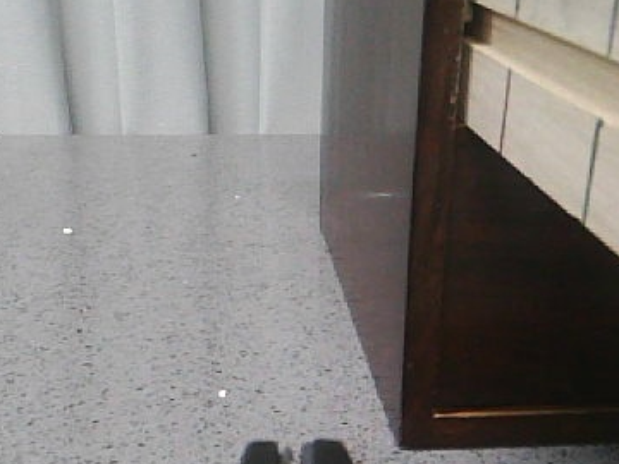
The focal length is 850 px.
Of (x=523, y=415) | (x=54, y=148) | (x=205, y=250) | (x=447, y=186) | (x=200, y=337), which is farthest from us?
(x=54, y=148)

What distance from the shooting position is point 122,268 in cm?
46.3

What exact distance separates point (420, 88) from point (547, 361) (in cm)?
10.6

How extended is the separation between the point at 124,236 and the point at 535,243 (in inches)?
11.72

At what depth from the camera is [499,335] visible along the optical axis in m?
0.289

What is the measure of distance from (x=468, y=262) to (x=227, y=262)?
0.218m

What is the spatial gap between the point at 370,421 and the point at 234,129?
0.497 metres

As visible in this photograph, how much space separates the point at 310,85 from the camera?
2.488 feet

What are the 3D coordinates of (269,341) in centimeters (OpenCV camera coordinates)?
(-1.8, 4.9, 38.0)

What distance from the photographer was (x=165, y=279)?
44.8 centimetres

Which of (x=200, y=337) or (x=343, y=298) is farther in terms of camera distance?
(x=343, y=298)

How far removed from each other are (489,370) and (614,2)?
0.507ft

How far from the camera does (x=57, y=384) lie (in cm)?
34.4

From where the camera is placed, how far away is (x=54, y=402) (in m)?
0.329

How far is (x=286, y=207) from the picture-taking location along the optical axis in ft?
1.863

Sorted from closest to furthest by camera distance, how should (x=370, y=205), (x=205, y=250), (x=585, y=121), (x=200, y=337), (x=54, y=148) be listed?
(x=585, y=121) < (x=370, y=205) < (x=200, y=337) < (x=205, y=250) < (x=54, y=148)

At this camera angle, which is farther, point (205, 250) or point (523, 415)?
point (205, 250)

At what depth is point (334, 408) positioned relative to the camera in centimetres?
32.7

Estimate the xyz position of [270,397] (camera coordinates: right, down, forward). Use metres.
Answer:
(-0.015, 0.066, 0.333)

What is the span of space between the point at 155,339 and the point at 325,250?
141 mm

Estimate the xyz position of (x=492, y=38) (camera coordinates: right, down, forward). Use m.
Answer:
(0.052, -0.055, 0.245)

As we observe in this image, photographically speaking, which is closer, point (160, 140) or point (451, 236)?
point (451, 236)

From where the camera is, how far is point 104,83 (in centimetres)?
74.5
